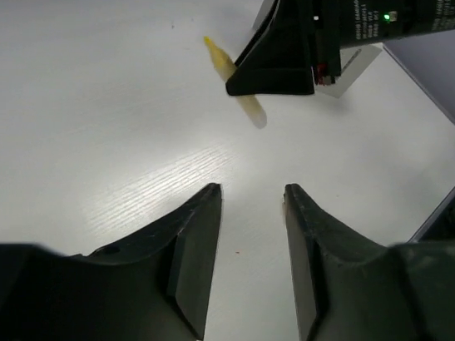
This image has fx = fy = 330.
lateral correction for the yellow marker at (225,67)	Left
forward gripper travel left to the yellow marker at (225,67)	16.0 centimetres
